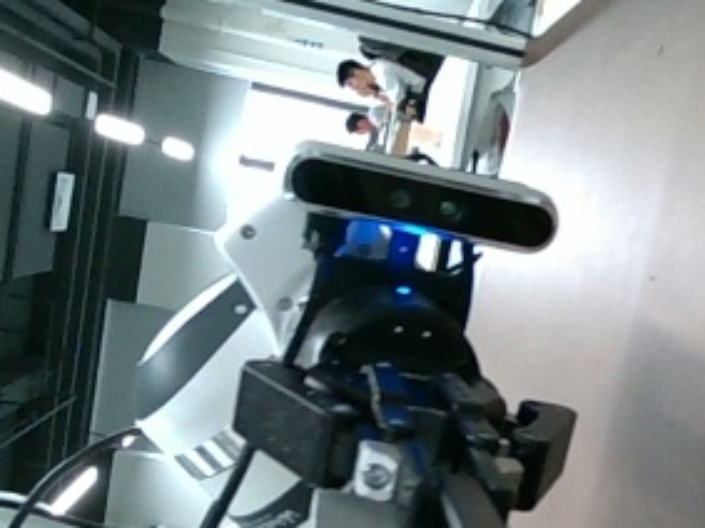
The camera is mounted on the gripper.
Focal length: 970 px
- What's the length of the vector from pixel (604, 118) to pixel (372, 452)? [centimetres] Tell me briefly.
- About 61.5 centimetres apart.
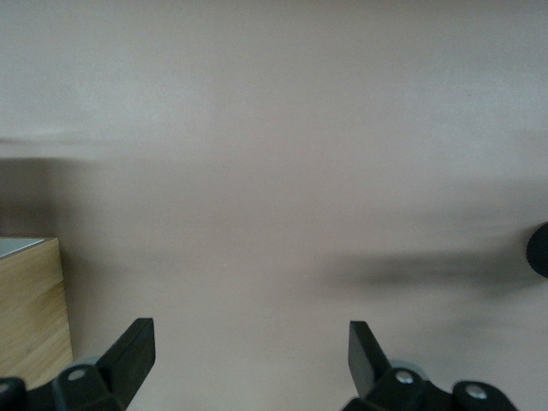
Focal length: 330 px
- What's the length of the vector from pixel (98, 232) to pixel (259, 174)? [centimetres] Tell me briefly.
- About 28.4 centimetres apart.
